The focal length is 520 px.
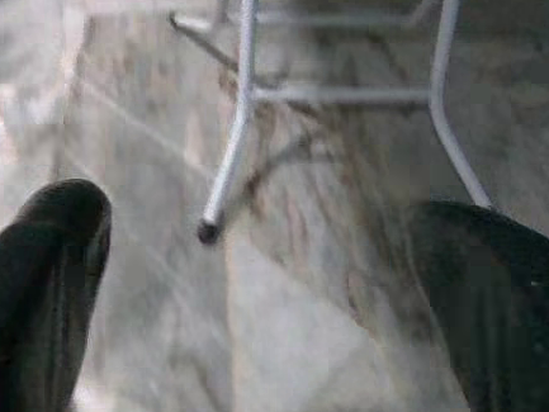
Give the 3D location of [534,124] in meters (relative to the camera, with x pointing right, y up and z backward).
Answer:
(0.517, 0.163, -1.069)

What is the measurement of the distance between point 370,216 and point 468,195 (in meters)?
0.185

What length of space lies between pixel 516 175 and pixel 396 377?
0.464m

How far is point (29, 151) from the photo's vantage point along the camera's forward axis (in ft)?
2.835

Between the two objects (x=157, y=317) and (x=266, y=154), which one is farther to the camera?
(x=266, y=154)

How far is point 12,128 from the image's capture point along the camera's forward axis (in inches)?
34.85

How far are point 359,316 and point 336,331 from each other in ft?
0.146

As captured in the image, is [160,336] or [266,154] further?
[266,154]

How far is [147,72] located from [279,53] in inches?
11.19

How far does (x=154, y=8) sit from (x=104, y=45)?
163mm

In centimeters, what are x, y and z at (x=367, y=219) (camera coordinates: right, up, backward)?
(15.3, -2.3, -88.7)

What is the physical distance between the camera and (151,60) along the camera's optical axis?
1.029m

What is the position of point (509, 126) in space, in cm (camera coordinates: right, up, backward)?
(46.2, 15.9, -105.6)

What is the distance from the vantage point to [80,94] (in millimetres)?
952

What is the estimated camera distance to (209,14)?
1129mm

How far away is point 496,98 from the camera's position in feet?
3.605

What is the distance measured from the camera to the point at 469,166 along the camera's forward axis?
35.17 inches

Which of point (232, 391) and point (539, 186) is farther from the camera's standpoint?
point (539, 186)

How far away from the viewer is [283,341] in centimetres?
75.7

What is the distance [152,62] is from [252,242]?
1.483 feet

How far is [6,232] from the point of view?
7.1 centimetres
